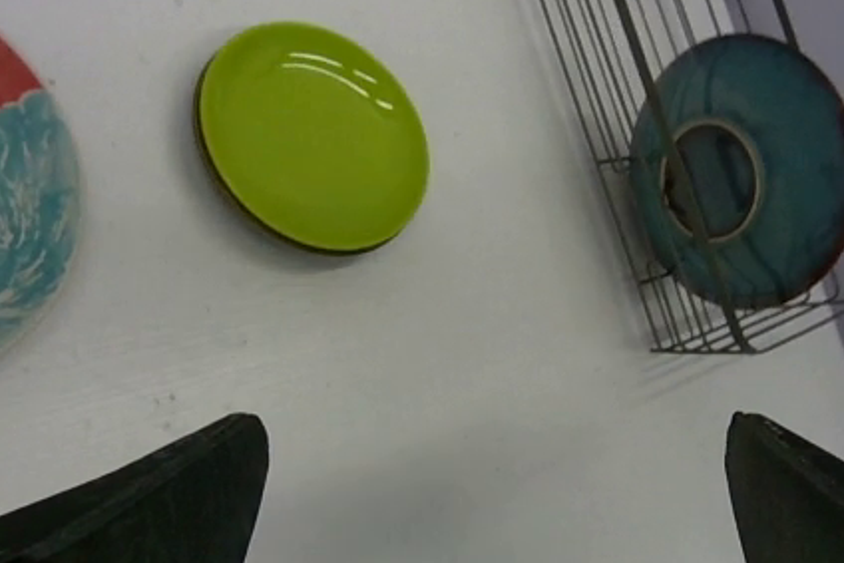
1. Should the end effector go left or right so it's aligned with the lime green plate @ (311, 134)?
Left.
2. Give the along-axis distance from the fingertip plane to the lime green plate.
About 33.3 centimetres.
